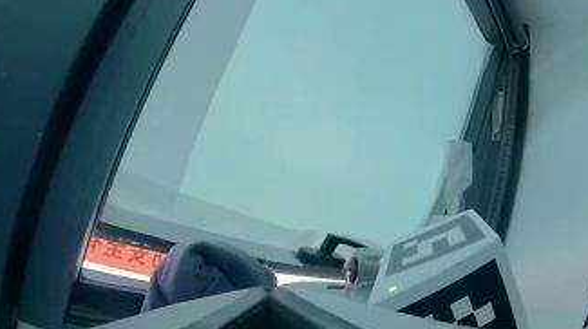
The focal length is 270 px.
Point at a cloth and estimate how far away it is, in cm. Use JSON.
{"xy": [201, 273], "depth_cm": 16.4}
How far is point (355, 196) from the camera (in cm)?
53.0
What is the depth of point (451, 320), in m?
0.088
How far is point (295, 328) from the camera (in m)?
0.084
